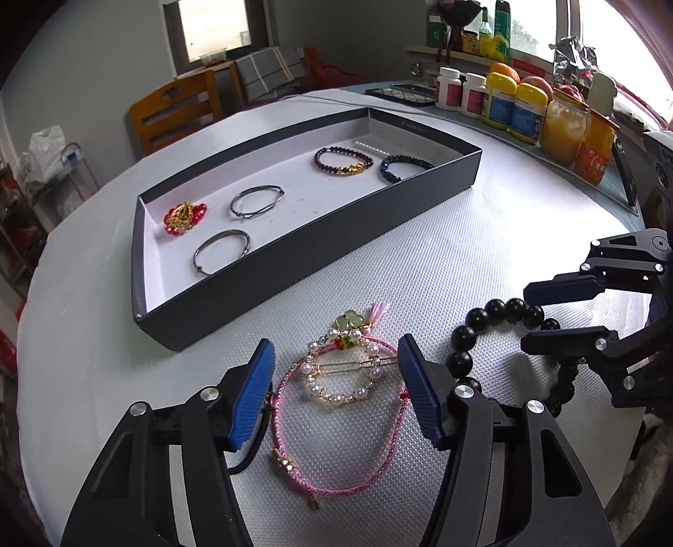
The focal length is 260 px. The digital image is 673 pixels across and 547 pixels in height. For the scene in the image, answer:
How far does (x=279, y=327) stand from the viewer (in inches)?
5.69

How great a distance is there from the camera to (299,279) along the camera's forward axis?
0.161 metres

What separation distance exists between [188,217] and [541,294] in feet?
0.951

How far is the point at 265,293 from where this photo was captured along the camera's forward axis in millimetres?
151

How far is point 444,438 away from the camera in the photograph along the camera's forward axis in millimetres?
60

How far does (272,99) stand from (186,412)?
1.243 meters

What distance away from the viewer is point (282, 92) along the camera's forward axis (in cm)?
93.6

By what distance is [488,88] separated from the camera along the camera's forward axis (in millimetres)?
312

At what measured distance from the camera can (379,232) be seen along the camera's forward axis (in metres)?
0.180

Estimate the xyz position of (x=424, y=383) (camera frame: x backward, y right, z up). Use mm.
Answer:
(-82, 31, -37)

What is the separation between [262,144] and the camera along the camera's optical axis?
244 millimetres

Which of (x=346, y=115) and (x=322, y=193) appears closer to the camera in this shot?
(x=322, y=193)

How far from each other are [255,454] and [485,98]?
0.572m

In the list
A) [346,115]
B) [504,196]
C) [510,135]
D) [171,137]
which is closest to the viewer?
[504,196]

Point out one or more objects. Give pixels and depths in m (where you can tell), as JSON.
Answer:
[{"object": "box", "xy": [336, 240], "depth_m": 0.158}, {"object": "pearl bracelet", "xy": [343, 372]}]

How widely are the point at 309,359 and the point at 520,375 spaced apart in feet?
0.388

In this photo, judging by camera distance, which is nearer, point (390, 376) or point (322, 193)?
point (390, 376)

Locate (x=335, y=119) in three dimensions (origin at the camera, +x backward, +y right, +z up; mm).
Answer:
(-272, -2, 192)
